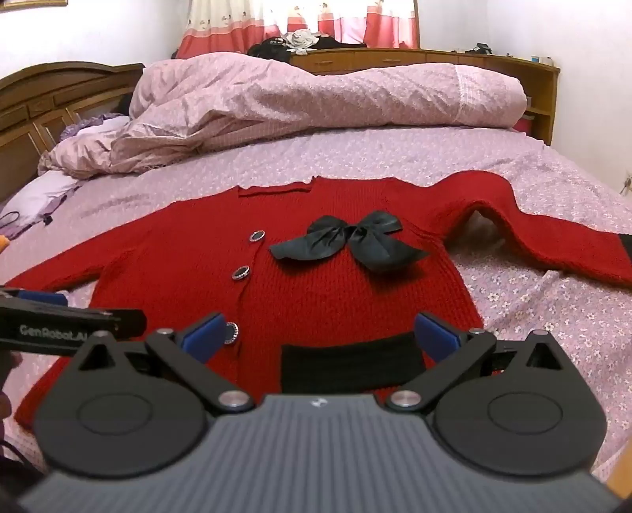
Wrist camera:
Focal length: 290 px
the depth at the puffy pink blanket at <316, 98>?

About 719mm.

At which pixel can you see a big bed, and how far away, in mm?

<355, 166>, 555mm

